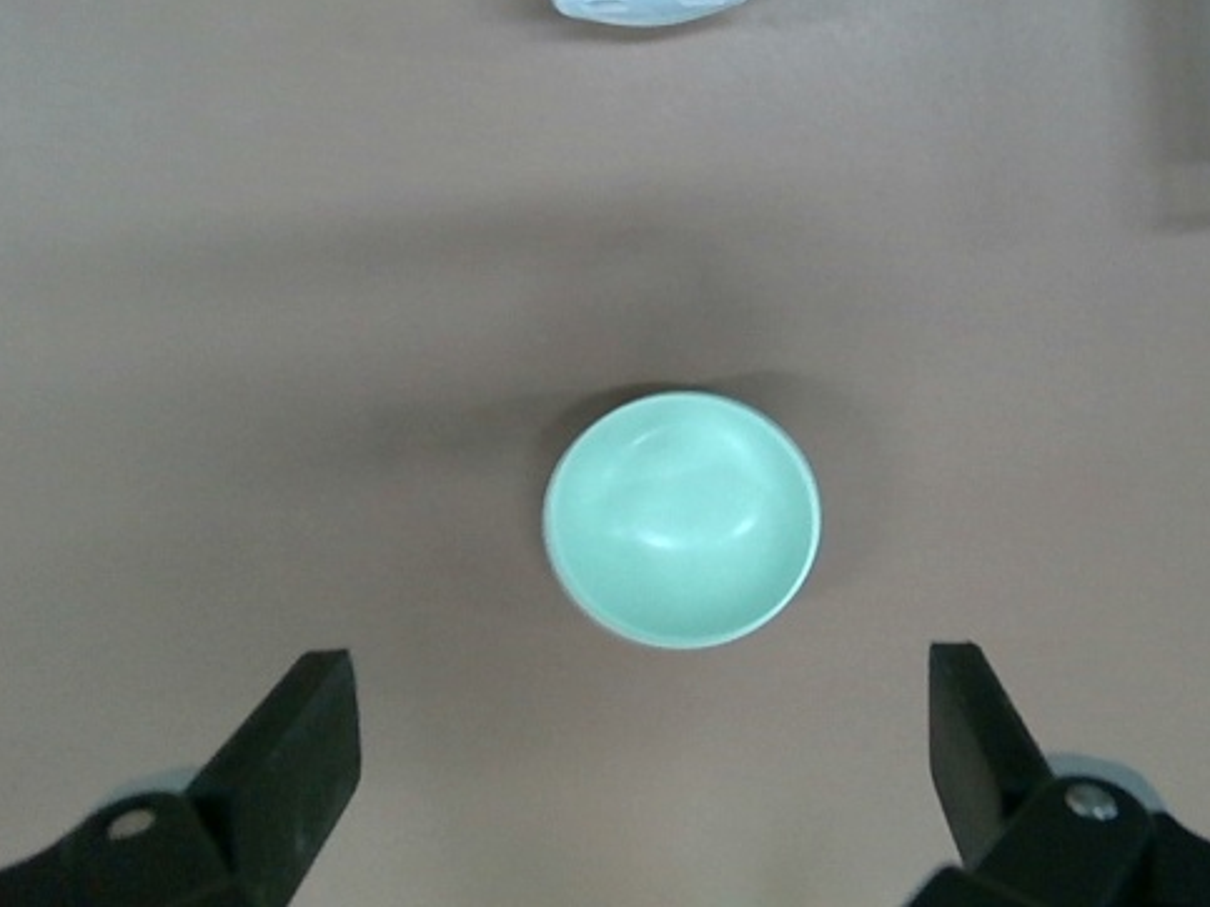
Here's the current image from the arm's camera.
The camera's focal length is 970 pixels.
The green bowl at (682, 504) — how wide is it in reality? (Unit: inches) Approx. 5.5 inches
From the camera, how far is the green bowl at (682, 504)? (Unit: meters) Approx. 0.525 meters
